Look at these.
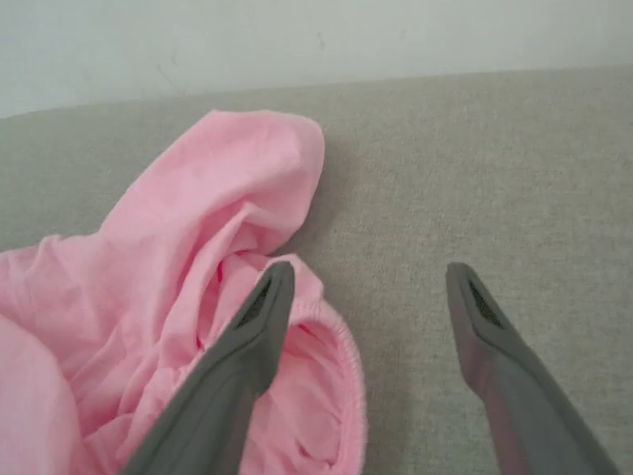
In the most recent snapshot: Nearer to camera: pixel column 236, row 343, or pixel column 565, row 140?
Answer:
Pixel column 236, row 343.
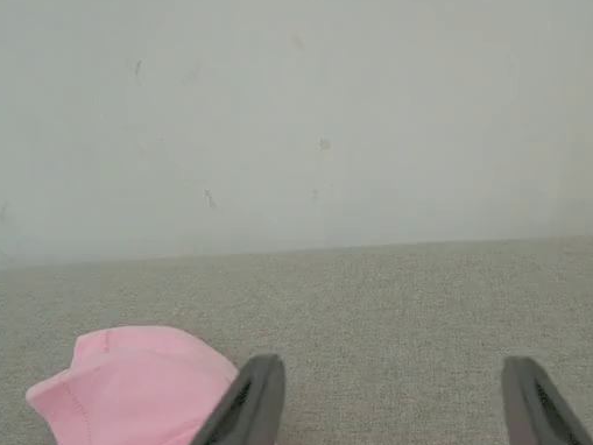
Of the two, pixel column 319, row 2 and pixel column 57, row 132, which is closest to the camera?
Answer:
Pixel column 319, row 2.
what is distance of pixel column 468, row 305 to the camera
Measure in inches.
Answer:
13.4 in.
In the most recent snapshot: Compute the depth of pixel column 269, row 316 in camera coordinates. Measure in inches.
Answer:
14.3 in.
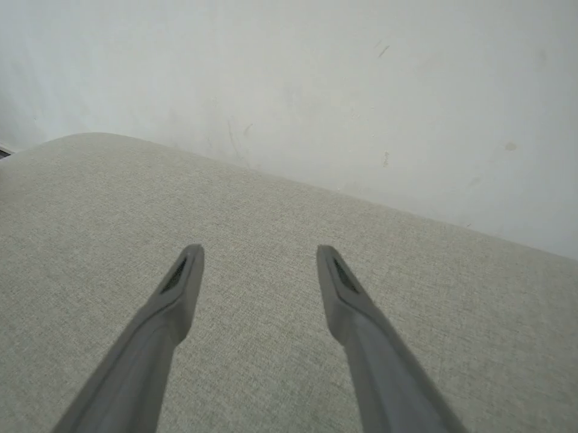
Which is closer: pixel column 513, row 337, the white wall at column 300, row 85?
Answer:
Pixel column 513, row 337.
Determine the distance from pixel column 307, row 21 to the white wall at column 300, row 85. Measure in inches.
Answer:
3.0 in.
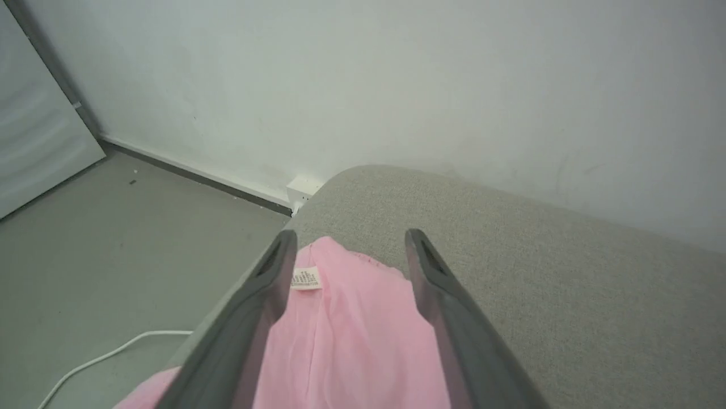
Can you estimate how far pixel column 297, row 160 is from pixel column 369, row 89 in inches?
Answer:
11.7 in.
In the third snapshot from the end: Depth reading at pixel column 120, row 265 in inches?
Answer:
19.0 in.
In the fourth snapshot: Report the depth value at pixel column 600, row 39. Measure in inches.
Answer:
11.8 in.
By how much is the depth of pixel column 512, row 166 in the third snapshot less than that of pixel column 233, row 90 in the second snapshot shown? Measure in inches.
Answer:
7.9 in.
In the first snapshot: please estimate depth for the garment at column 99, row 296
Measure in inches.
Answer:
8.9 in.
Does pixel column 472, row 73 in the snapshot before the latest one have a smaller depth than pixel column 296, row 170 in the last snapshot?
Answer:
Yep.
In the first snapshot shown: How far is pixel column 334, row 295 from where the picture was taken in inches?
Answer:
8.5 in.
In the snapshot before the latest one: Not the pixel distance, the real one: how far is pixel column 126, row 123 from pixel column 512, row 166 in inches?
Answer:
28.7 in.
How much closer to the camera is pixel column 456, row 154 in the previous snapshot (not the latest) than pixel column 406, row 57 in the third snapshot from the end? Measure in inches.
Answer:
5.1 in.
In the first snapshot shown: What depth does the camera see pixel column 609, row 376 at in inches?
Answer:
6.1 in.
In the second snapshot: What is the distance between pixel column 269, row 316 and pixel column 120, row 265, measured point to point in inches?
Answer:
6.7 in.
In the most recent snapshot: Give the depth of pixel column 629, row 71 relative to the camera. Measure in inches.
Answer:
12.0 in.
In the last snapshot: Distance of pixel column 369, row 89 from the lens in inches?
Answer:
19.1 in.
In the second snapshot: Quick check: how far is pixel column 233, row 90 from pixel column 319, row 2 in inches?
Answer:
4.3 in.
